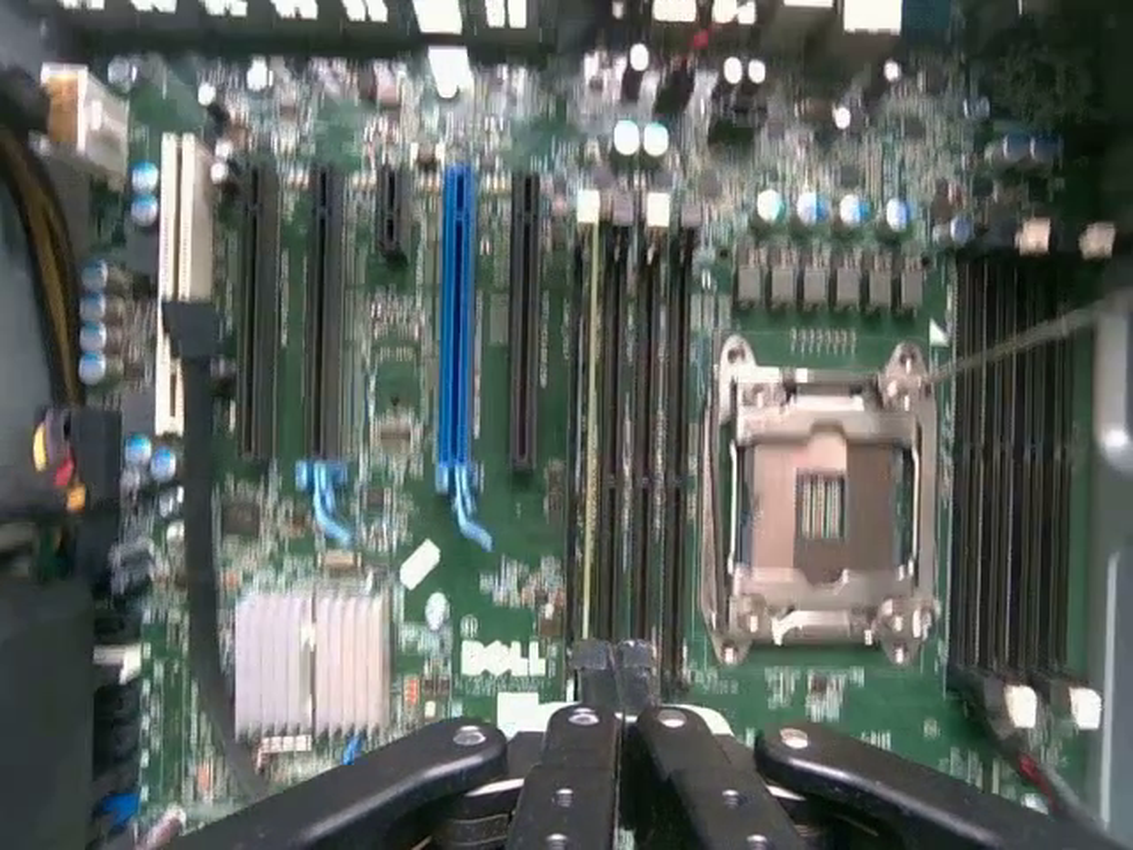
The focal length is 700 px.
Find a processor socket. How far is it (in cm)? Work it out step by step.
Position in the image: (820, 459)
Opposite edges: (818, 370), (818, 643)
Apparent size = 643 - 370 = 273 px
Actual size ≈ 8.7 cm
Depth = focal length * actual size / apparent size = 700 * 8.7 / 273 = 22.3 cm
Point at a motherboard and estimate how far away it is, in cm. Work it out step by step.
Position in the image: (588, 332)
Opposite edges: (125, 422), (1087, 401)
Apparent size = sqrt((1087 - 125)^2 + (422 - 401)^2) = 962 px
Actual size ≈ 30.9 cm
Depth = focal length * actual size / apparent size = 700 * 30.9 / 962 = 22.5 cm
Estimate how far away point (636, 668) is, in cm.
14.1
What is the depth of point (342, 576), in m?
0.22
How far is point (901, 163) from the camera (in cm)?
22.5
